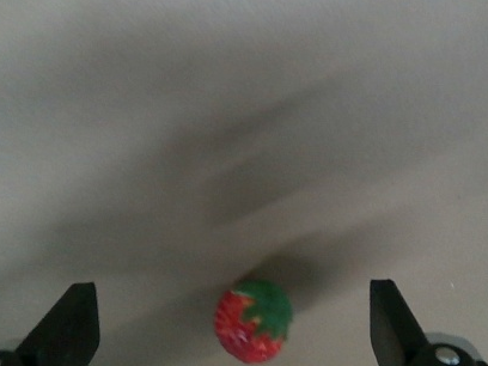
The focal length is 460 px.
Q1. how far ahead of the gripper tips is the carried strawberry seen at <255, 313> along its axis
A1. 0.9 in

